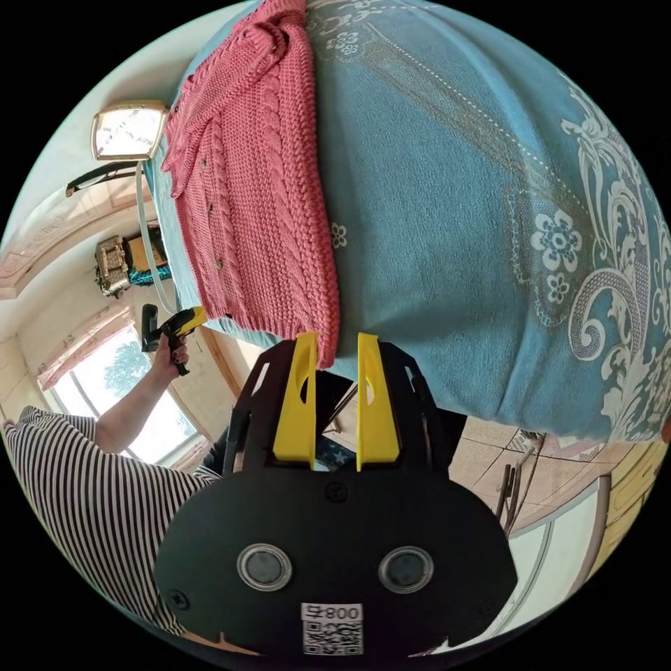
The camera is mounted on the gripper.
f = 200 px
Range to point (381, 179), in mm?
Looks like 104mm.
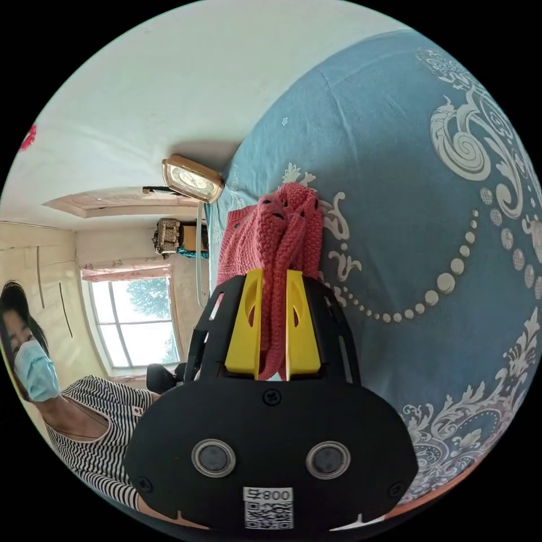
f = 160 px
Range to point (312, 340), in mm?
Looks like 70mm.
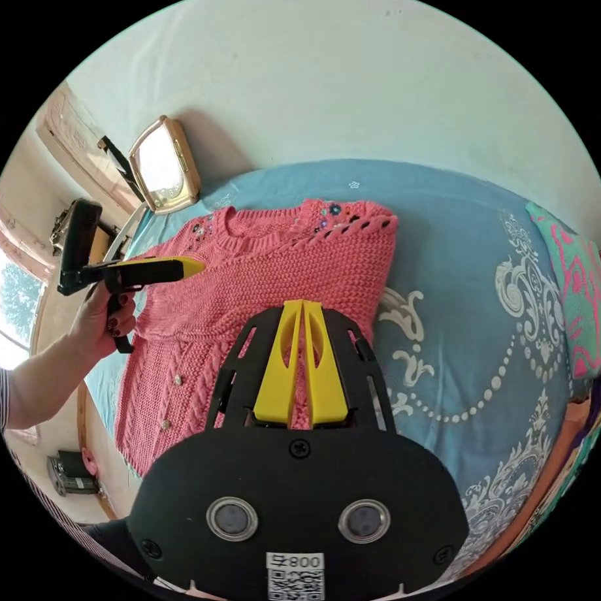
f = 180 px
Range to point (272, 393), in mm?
Looks like 64mm.
